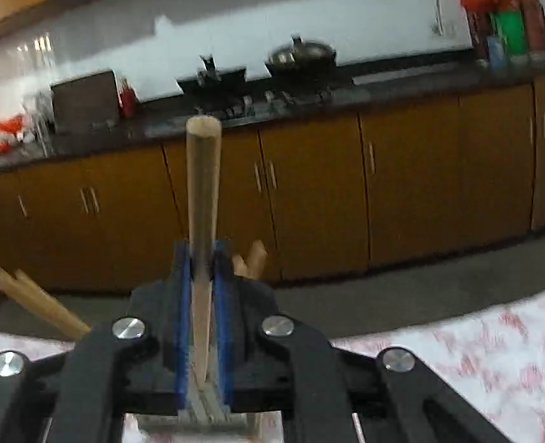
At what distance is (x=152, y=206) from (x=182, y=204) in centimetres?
13.2

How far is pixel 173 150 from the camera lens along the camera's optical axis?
4.841 ft

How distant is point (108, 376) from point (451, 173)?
1615mm

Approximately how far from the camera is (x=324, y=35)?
1.791 m

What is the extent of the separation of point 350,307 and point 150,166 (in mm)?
986

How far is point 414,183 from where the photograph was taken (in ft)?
4.907

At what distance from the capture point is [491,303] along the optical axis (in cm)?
133.7

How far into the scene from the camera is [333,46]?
5.940ft

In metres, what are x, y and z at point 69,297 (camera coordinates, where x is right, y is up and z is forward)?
(-1.046, -0.438, 1.850)

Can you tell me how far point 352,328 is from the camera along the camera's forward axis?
141.5 cm

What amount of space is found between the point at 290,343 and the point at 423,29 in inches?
82.61

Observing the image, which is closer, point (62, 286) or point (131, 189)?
point (131, 189)

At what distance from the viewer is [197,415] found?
0.383m

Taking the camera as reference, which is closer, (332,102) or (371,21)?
(332,102)

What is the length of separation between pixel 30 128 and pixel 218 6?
52.43 inches

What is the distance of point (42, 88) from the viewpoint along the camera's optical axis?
191.5cm

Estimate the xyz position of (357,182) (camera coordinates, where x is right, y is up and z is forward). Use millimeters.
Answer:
(333, 143, 1504)

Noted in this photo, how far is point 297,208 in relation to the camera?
1.556 meters

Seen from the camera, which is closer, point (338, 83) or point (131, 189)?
point (131, 189)

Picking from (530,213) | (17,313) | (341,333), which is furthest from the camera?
(17,313)

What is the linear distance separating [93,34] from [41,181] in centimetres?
90.7

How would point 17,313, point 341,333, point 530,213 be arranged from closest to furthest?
1. point 341,333
2. point 530,213
3. point 17,313

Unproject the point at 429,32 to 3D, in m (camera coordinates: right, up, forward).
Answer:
(0.862, 0.923, 1.754)
